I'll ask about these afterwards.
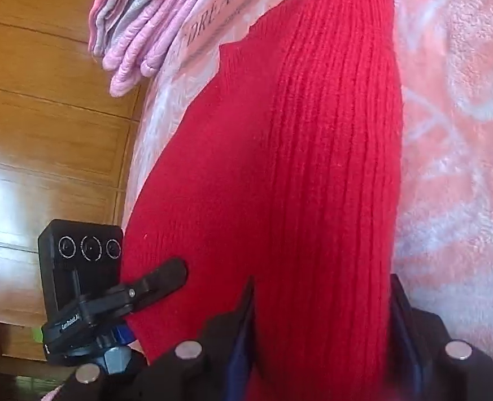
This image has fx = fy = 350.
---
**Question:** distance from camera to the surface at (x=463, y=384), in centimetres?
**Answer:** 5.4 cm.

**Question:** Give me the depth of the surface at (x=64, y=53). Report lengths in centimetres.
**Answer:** 165.7 cm.

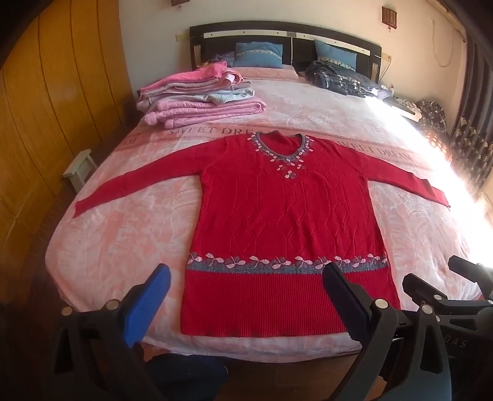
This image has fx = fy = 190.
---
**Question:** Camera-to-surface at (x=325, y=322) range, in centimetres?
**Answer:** 23.9 cm.

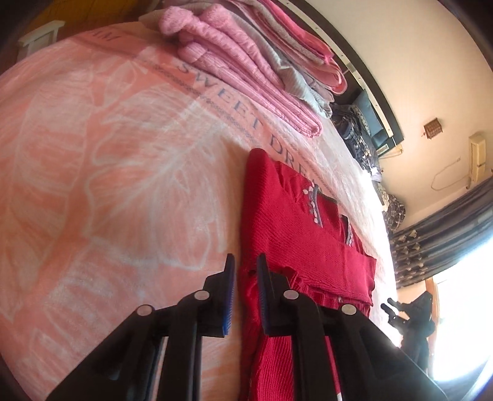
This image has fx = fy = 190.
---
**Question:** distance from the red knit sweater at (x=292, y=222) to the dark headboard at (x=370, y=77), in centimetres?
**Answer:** 175.6 cm.

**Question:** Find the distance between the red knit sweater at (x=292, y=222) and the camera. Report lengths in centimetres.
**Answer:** 25.1 cm.

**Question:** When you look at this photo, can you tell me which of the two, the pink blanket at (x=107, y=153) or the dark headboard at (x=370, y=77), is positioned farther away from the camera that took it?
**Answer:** The dark headboard.

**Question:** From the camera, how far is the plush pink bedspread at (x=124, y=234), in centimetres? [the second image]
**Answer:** 35.1 cm.

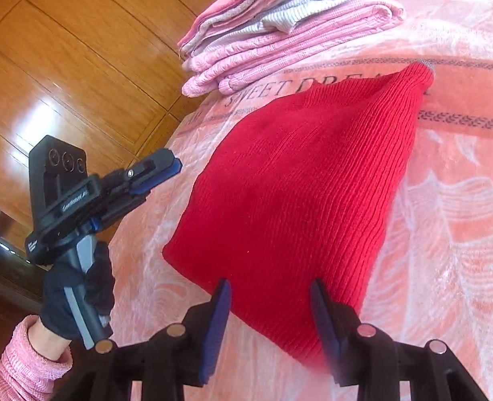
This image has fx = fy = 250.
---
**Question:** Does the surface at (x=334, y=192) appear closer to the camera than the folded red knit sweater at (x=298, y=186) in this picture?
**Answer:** Yep.

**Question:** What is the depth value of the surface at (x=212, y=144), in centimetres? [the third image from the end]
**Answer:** 55.1 cm.

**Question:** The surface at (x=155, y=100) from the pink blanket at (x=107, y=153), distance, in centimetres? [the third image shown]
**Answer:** 10.2 cm.

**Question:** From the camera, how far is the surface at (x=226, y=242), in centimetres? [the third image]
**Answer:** 17.4 cm.

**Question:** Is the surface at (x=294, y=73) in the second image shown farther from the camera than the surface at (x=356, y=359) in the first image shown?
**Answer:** Yep.

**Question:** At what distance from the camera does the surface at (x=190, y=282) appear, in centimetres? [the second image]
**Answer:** 28.7 cm.

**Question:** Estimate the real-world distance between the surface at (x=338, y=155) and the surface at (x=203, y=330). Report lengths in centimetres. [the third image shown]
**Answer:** 83.7 cm.

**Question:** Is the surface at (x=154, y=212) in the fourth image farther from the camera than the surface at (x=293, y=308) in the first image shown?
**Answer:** Yep.

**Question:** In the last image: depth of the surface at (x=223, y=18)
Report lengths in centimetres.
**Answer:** 40.6 cm.

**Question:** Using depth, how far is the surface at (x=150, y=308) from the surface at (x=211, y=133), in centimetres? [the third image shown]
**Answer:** 20.7 cm.

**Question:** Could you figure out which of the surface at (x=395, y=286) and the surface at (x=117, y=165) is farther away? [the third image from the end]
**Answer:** The surface at (x=117, y=165).

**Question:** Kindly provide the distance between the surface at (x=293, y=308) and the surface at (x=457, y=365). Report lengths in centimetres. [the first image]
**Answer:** 4.6 cm.

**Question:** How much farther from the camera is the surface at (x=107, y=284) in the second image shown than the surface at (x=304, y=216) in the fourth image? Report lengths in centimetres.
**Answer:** 11.6 cm.

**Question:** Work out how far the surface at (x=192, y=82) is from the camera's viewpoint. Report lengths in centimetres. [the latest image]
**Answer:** 50.3 cm.

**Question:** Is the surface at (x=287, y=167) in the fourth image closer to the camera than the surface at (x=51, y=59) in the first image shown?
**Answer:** Yep.

